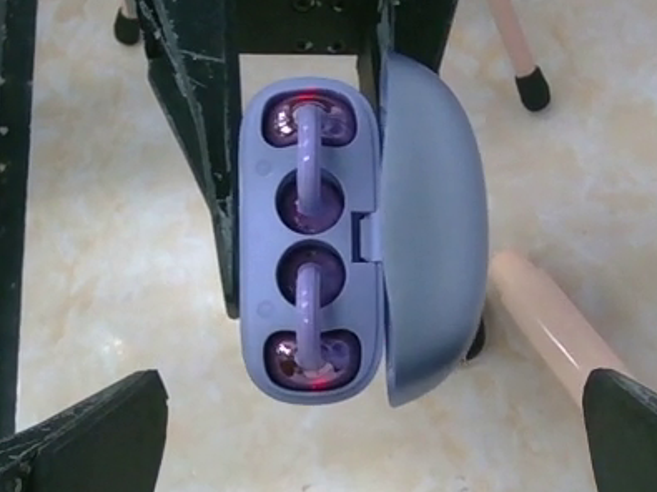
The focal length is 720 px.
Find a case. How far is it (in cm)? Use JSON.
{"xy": [428, 220], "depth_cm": 12.4}
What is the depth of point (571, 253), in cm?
44.0
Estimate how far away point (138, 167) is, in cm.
50.6
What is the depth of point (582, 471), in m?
0.39
